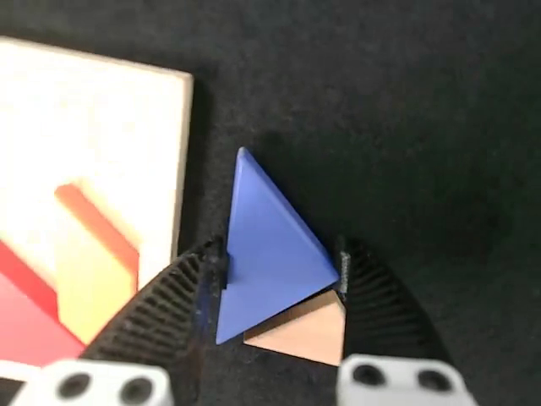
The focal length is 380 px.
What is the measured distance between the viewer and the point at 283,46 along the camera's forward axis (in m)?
0.097

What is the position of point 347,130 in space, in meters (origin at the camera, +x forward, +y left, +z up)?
(0.105, -0.023, 0.018)

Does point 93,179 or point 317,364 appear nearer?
point 93,179

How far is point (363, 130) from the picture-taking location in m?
0.105

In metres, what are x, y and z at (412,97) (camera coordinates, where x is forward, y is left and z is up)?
(0.101, -0.039, 0.026)

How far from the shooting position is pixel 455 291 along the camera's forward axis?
0.410 feet

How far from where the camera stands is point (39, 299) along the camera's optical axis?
125mm

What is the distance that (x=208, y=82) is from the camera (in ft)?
0.332

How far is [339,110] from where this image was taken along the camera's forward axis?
103 millimetres

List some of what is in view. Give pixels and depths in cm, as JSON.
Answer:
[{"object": "blue triangle", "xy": [272, 241], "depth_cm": 11.1}, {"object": "red triangle", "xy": [25, 331], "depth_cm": 12.9}]

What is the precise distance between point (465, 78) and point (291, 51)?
45 mm

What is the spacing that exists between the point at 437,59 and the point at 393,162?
28mm

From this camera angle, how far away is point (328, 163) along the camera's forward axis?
0.358 feet

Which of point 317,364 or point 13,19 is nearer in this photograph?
point 13,19

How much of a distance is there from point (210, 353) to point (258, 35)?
109mm

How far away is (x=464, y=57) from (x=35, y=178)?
12.2 centimetres

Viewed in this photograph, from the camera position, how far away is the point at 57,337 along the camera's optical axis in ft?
0.426
